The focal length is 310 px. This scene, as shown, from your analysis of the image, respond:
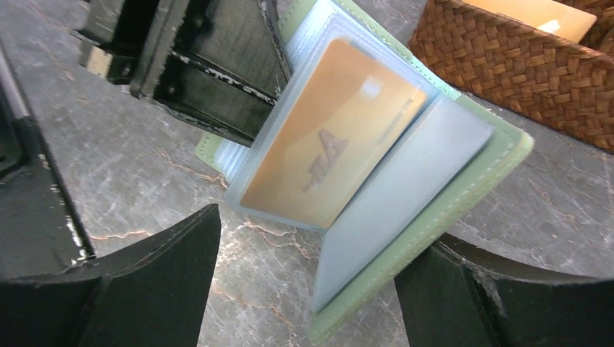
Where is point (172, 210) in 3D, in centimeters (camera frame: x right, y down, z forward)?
(-10.8, 2.9, 25.3)

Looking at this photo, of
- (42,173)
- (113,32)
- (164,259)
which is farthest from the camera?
(42,173)

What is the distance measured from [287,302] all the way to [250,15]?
0.611ft

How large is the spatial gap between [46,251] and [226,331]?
0.15 metres

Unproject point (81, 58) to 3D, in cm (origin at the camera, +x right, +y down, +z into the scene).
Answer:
(-7.8, -4.0, 10.8)

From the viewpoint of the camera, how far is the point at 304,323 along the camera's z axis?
220 mm

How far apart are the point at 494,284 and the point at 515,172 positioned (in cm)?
24.7

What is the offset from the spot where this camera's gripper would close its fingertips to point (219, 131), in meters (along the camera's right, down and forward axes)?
(-0.036, -0.036, -0.012)

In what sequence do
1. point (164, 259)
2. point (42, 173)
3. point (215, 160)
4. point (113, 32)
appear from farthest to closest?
point (42, 173)
point (215, 160)
point (113, 32)
point (164, 259)

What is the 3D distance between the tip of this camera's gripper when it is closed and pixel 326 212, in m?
0.02

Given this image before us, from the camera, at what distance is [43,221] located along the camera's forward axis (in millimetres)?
249

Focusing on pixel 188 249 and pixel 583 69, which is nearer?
pixel 188 249

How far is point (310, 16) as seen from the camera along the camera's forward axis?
134mm

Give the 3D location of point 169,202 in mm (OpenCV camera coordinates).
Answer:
(-112, 23, 256)

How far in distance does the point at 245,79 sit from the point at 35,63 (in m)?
0.31

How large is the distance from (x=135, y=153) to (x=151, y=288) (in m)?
0.23

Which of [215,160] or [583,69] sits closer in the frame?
[215,160]

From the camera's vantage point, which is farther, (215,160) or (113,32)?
(215,160)

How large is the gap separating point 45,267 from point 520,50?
39.9cm

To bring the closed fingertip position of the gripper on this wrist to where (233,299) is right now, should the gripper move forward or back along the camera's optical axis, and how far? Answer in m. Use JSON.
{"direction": "forward", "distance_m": 0.077}

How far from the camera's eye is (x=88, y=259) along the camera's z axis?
0.780 ft

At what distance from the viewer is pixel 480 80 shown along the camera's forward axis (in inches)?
10.93

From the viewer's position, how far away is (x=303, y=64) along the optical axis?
5.06 inches

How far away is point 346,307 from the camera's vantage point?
0.10m

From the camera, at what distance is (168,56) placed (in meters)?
0.12

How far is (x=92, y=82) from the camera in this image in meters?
0.30

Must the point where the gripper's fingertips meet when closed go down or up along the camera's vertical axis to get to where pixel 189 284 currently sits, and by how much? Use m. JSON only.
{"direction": "down", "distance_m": 0.021}
